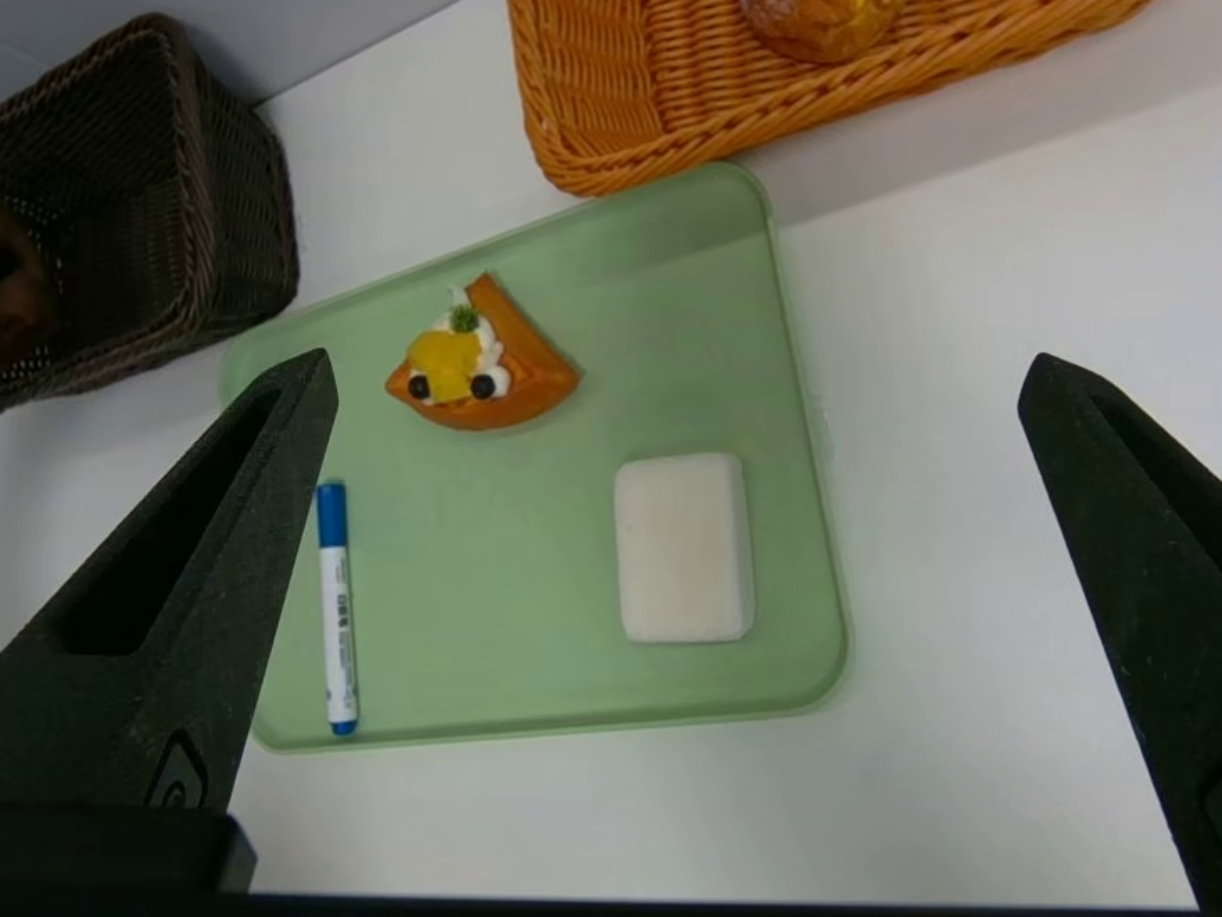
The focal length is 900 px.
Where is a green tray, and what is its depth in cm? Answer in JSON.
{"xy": [494, 651], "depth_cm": 48.4}
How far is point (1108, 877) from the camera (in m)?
0.344
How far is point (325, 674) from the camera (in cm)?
53.7
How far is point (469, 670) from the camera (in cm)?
49.1
